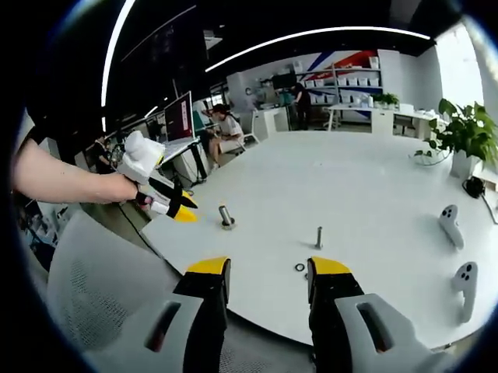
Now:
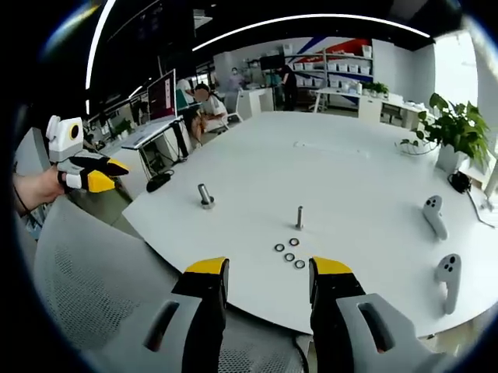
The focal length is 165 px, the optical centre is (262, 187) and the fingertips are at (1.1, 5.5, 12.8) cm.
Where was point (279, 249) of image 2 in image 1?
[300, 268]
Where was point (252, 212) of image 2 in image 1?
[272, 233]
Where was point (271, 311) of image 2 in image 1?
[286, 327]
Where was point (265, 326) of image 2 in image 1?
[282, 342]
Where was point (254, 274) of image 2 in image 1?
[273, 293]
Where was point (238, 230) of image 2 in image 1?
[258, 250]
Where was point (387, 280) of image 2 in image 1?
[402, 293]
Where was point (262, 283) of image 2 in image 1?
[281, 301]
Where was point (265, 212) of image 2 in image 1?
[285, 233]
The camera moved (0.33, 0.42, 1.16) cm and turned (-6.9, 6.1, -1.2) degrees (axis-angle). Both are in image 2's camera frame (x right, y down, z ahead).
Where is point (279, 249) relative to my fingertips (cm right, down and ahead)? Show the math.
In image 1: (300, 268)
Lens distortion: small
Corrected for the turn = (300, 268) rotated by (6.9, -6.1, 1.2) degrees = (279, 244)
Disparity in y = 244 - 249 = -5 px, too small to triangulate
Depth by eye ≈ 28.9 cm
Right of the camera ≈ 3.3 cm
Down from the camera ≈ 11.5 cm
From the fingertips = (right, down, depth) - fingertips = (3.3, 11.5, 28.9) - (1.1, 5.5, 12.8) = (2.2, 6.0, 16.1) cm
Between the fingers? no
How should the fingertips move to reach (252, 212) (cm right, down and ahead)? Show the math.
In image 1: (272, 233)
Lens distortion: small
Corrected for the turn = (272, 233) rotated by (6.9, -6.1, 1.2) degrees = (254, 212)
Disparity in x = 254 - 252 = 2 px, too small to triangulate
Depth by eye ≈ 37.4 cm
Right of the camera = (x - centre x) · depth / focal length = (252 - 262) · 37.4 / 165 = -2.3 cm
Down from the camera = (y - centre y) · depth / focal length = (212 - 187) · 37.4 / 165 = 5.7 cm
From the fingertips = (right, down, depth) - fingertips = (-2.3, 5.7, 37.4) - (1.1, 5.5, 12.8) = (-3.4, 0.2, 24.6) cm
Between the fingers? no
